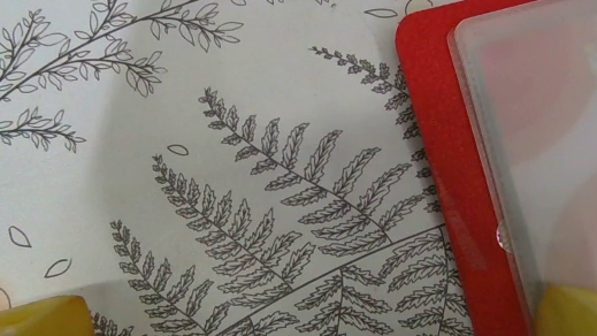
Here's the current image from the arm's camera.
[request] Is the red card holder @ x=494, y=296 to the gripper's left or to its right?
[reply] Hmm, right.
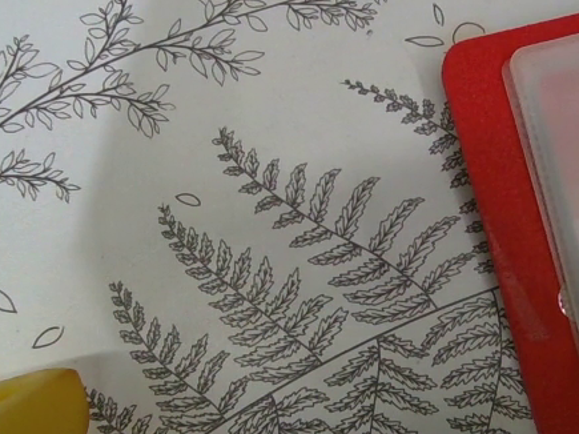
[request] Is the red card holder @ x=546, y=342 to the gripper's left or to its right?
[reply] Hmm, right.
